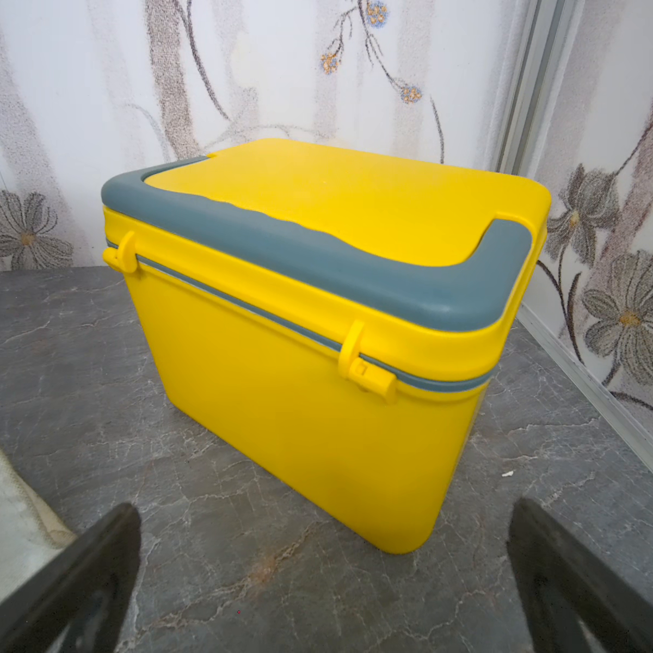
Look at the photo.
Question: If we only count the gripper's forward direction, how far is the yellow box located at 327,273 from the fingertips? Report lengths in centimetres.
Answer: 6.5

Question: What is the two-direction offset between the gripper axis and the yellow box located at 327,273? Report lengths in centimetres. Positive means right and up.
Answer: 0.2, 4.1

